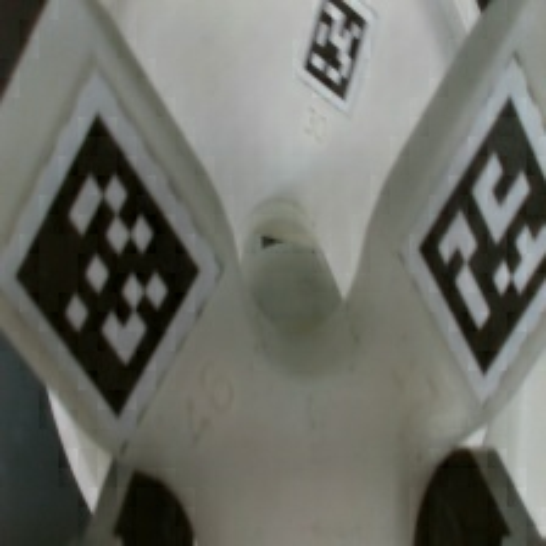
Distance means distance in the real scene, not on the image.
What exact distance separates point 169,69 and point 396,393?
133 mm

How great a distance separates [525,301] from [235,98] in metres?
0.13

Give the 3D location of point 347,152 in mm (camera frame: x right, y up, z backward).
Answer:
(32, 29, -173)

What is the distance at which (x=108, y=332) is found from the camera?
0.06m

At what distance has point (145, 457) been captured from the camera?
0.07 metres

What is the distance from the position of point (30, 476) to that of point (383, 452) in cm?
18.7

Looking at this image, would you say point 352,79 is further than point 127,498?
Yes

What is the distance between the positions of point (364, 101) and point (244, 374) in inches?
4.96

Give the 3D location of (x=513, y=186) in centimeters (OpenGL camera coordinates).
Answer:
(3.7, 0.7, -6.0)

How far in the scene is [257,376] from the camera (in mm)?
64

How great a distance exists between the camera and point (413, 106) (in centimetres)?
17.1

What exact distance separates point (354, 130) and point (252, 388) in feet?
0.40

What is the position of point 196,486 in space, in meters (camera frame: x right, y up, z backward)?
(-0.014, -0.021, -0.067)

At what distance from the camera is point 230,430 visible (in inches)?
2.58

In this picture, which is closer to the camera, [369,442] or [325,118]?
[369,442]

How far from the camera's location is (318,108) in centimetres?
17.0

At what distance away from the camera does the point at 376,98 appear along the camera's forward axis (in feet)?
0.56

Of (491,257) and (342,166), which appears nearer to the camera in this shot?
(491,257)

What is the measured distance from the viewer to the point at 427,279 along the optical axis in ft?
0.20

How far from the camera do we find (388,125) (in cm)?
17.2

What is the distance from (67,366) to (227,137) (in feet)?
0.39
